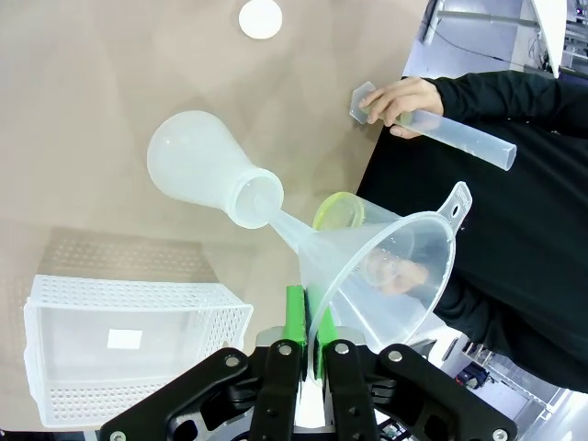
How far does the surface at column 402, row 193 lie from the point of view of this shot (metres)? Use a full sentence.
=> The distance between the lens and the surface at column 402, row 193 is 0.565 metres.
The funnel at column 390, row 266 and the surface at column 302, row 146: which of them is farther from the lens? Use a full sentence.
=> Depth comparison of the funnel at column 390, row 266 and the surface at column 302, row 146: the farther is the surface at column 302, row 146.
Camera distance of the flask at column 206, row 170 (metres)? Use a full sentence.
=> Looking through the camera, the flask at column 206, row 170 is about 0.271 metres away.
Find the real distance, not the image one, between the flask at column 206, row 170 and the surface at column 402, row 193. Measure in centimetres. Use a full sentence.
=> Measured in 3D, the distance from the flask at column 206, row 170 to the surface at column 402, row 193 is 39.5 centimetres.
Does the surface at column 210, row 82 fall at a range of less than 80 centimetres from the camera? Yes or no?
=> Yes
